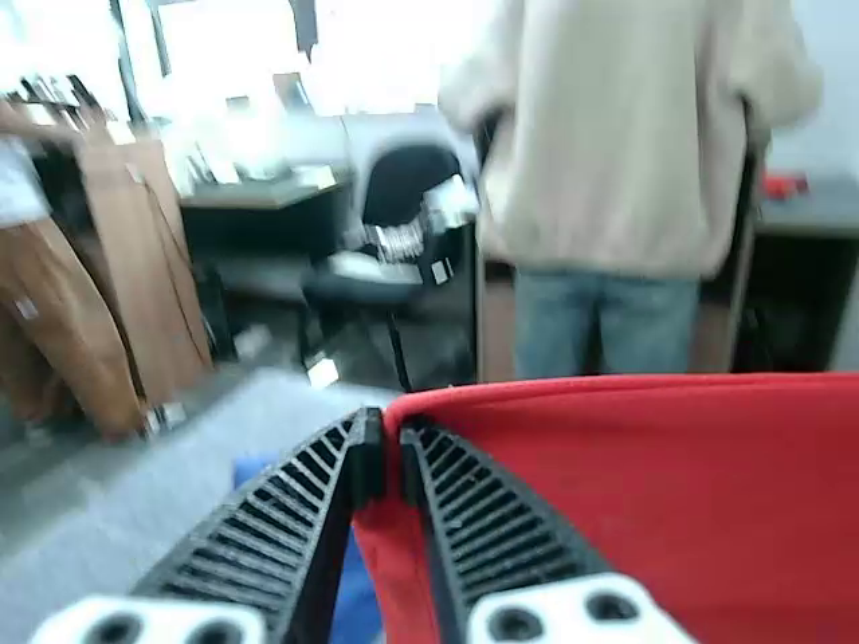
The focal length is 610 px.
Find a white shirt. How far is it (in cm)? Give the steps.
Pixel: (22, 197)
Endpoints: (24, 148), (24, 223)
Size in the image = 223 - 148 = 75 px
True size ~ 21.6 cm
Distance = focal length * true size / size in the image = 610 * 21.6 / 75 = 175.7 cm
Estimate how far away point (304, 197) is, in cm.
267.6
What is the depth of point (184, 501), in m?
0.668
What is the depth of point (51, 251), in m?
1.812
